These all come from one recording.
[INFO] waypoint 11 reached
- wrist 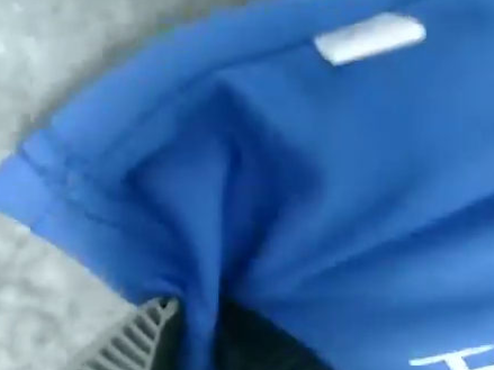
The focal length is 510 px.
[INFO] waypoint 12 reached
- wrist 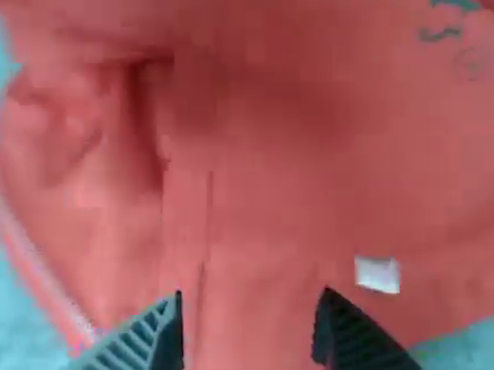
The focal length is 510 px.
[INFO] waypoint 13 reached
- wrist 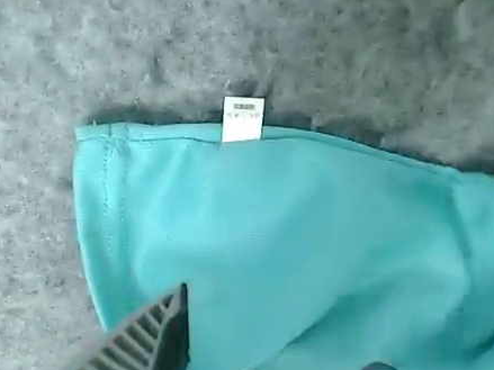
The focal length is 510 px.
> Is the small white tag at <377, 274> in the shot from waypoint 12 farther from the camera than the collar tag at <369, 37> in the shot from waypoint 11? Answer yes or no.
yes
